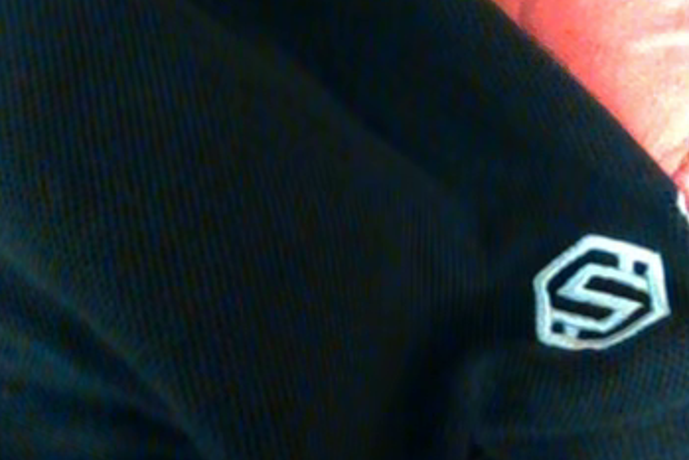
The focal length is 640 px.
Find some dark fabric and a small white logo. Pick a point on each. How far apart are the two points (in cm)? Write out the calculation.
Dark fabric: pixel (174, 164), depth ≈ 8.3 cm
Small white logo: pixel (599, 285), depth ≈ 8.8 cm
Difference across the image ≈ 5.9 cm
Depth difference = 8.8 − 8.3 = 0.5 cm
Total distance = √(difference across the image² + depth difference²) = √(5.9² + 0.5²) = 5.9 cm
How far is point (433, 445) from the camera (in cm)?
8.8
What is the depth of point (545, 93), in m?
0.089
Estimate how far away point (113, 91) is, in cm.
8.3
